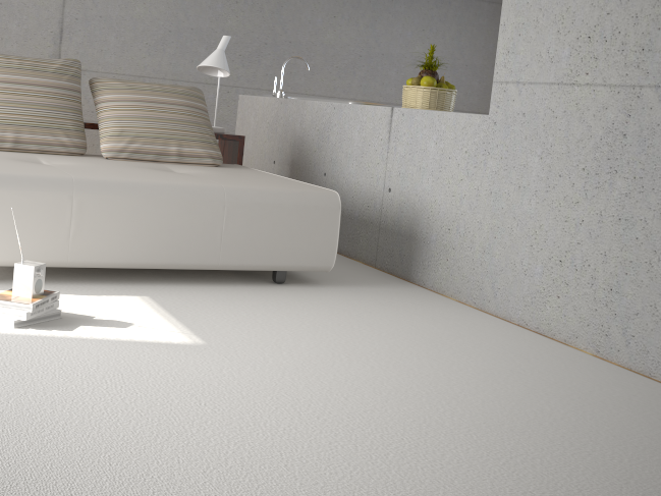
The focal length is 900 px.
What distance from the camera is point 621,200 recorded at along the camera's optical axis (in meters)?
3.98

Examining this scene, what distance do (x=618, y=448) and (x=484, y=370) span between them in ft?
2.57

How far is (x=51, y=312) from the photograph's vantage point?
141 inches

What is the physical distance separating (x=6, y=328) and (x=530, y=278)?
2.46m

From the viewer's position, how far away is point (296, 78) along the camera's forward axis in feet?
29.4

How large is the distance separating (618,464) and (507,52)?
247cm

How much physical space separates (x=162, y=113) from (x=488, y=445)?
351cm

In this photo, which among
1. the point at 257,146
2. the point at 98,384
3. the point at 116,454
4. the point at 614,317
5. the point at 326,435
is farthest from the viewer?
the point at 257,146

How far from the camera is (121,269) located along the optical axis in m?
4.76

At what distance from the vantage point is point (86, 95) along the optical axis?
799 cm

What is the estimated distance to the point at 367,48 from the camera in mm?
9264

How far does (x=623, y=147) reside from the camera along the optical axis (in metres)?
3.97

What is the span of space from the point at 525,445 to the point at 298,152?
4.15 m

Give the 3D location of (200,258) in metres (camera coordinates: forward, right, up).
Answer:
(4.52, -0.66, -0.05)

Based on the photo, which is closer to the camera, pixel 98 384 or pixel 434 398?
pixel 98 384

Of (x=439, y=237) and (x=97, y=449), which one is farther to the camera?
(x=439, y=237)

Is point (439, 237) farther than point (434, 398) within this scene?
Yes

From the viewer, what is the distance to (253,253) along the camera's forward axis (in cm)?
465

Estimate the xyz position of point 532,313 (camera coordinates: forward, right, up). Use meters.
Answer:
(4.47, 0.97, -0.31)

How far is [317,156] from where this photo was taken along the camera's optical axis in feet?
21.1

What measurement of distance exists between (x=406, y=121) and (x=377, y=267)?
36.8 inches

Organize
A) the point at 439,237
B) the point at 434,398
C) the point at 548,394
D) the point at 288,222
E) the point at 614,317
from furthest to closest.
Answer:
the point at 439,237, the point at 288,222, the point at 614,317, the point at 548,394, the point at 434,398

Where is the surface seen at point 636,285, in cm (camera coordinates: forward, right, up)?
(392, 128, -15)
